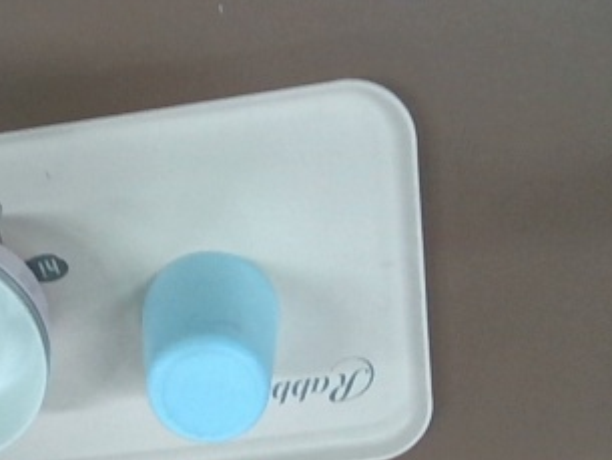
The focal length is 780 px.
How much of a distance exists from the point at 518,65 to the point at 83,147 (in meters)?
0.219

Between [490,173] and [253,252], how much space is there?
127 millimetres

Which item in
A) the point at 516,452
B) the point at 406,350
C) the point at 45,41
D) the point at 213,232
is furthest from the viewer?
the point at 516,452

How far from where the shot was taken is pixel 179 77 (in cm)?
38.2

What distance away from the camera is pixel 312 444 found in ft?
1.502

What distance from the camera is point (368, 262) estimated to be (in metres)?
0.424

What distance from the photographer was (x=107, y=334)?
0.422 meters

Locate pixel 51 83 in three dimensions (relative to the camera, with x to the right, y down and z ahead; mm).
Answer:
(-127, -73, 375)

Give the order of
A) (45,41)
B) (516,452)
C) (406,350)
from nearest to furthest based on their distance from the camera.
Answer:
(45,41) < (406,350) < (516,452)

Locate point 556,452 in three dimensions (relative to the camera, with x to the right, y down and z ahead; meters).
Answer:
(0.144, 0.130, 0.478)

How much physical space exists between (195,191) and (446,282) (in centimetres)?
14.4

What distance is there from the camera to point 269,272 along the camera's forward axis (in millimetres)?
421

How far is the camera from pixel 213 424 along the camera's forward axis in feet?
1.164

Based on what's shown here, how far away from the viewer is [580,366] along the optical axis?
46.1cm

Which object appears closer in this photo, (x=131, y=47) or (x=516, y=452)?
(x=131, y=47)

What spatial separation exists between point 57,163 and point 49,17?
73 millimetres

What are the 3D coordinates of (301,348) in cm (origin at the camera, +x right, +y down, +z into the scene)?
(-0.3, 6.6, 43.7)

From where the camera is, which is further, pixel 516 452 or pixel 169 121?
pixel 516 452

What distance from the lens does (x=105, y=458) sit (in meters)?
0.447

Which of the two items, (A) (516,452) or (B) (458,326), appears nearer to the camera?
(B) (458,326)

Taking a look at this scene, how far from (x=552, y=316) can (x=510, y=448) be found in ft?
0.282

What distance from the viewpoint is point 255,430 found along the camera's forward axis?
45.2cm

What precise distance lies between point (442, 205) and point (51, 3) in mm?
222
